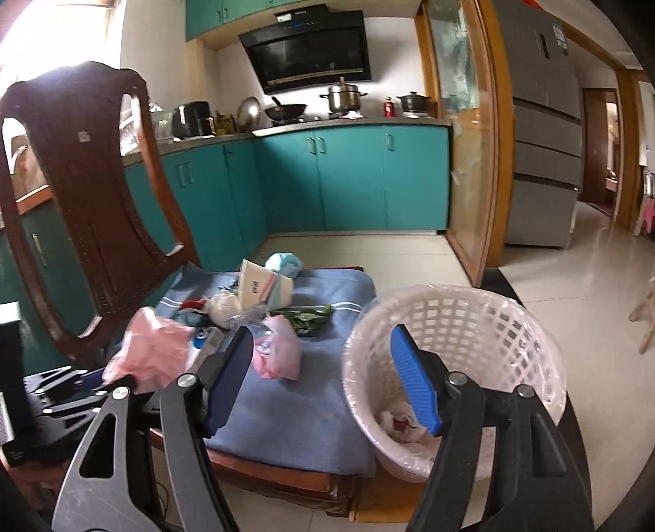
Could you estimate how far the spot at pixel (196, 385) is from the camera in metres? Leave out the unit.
0.07

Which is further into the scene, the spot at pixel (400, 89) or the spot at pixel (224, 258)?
spot at pixel (400, 89)

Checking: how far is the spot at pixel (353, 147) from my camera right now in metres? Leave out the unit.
1.42

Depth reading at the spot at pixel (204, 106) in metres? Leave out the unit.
1.23

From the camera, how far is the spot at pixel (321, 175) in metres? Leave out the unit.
1.54

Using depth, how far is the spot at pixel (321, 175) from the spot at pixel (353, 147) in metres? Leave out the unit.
0.28

